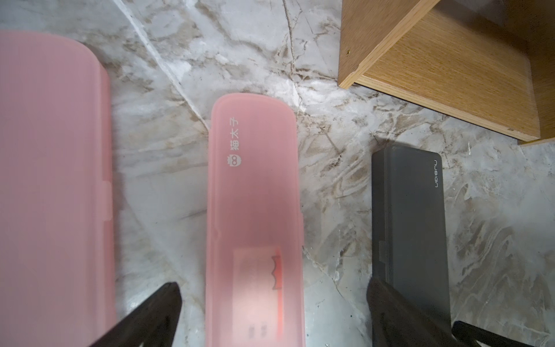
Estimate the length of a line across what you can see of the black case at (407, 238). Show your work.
Actual span ≈ 7.5 cm
Opposite edges: (372, 240), (445, 236)
Apparent span = sqrt((445 - 372)^2 + (240 - 236)^2) = 73 px
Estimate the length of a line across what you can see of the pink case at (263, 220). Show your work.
Actual span ≈ 7.5 cm
Opposite edges: (207, 220), (302, 220)
Apparent span = 302 - 207 = 95 px
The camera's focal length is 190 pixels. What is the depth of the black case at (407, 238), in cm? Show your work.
Distance = focal length * actual span / apparent span = 190 * 7.5 / 73 = 19.5 cm
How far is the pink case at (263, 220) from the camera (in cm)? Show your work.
Distance = focal length * actual span / apparent span = 190 * 7.5 / 95 = 15.0 cm
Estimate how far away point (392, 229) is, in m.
0.178
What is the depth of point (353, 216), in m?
0.197
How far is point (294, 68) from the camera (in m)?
0.200
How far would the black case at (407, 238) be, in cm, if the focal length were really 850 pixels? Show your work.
Distance = focal length * actual span / apparent span = 850 * 7.5 / 73 = 87.3 cm
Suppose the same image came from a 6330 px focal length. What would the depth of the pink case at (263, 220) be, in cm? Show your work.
Distance = focal length * actual span / apparent span = 6330 * 7.5 / 95 = 499.7 cm
